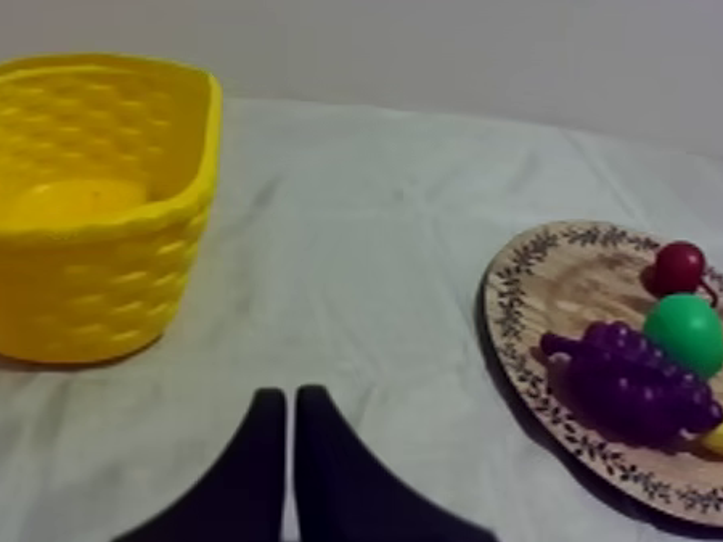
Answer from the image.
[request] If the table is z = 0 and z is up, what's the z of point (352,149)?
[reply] About 0 mm
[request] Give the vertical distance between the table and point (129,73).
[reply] About 103 mm
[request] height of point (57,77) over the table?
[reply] About 101 mm
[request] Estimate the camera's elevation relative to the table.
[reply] About 284 mm
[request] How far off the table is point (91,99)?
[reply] About 81 mm
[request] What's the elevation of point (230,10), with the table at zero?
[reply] About 103 mm
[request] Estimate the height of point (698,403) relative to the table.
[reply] About 46 mm
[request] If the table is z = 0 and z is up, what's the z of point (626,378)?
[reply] About 43 mm
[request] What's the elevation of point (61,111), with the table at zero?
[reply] About 72 mm
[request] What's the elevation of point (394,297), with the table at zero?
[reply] About 0 mm
